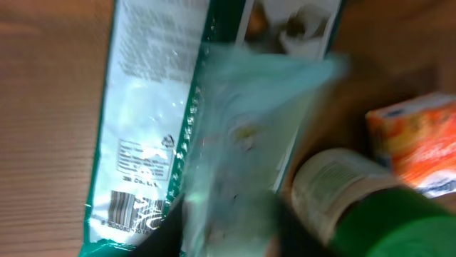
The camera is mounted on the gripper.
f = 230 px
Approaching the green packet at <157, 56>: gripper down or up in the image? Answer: up
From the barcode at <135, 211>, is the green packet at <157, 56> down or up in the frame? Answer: up
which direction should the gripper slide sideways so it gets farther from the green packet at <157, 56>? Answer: right
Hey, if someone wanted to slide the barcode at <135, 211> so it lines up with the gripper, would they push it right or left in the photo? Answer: right
